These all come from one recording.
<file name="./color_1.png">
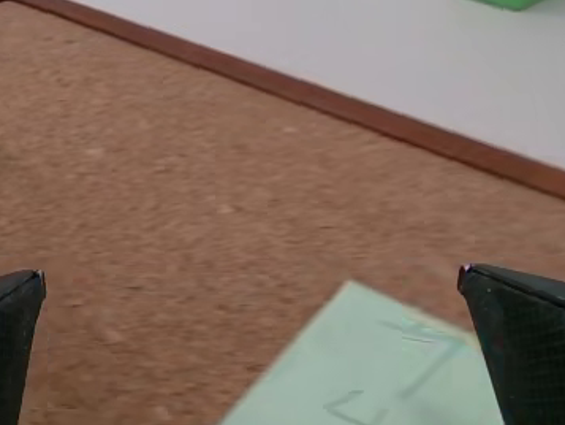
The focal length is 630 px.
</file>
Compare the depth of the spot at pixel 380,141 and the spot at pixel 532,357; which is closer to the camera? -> spot at pixel 532,357
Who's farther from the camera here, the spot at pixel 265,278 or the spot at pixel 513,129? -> spot at pixel 513,129
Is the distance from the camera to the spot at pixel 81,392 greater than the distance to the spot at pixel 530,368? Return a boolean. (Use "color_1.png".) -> True
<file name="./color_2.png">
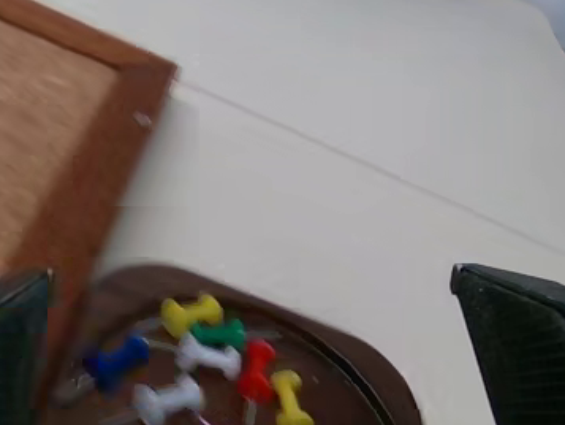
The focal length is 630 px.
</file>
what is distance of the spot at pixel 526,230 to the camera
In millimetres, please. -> 285
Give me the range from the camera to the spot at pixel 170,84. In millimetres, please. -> 210
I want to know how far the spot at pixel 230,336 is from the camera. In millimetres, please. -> 150
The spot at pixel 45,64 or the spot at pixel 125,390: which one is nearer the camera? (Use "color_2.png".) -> spot at pixel 125,390
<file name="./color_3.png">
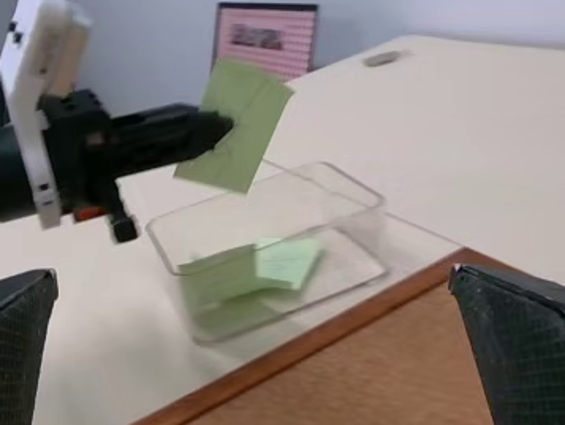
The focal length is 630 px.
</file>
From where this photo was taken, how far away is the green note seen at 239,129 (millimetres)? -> 343
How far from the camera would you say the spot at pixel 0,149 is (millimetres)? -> 281
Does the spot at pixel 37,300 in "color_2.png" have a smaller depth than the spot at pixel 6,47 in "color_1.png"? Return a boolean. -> True
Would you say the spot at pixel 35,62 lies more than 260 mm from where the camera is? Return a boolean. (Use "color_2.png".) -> False
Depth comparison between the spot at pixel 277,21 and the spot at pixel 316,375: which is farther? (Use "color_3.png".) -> spot at pixel 277,21
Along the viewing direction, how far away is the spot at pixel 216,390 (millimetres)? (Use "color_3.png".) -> 338
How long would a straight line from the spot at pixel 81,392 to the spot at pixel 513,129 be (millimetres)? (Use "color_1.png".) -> 211
